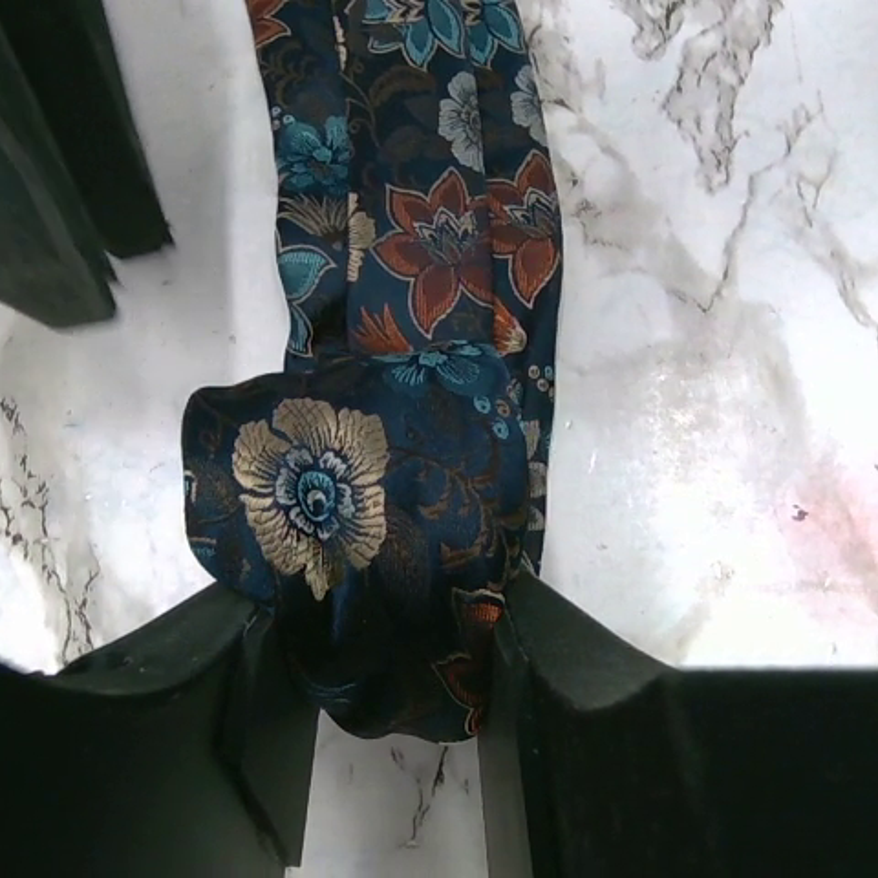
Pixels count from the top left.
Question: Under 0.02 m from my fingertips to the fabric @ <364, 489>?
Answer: no

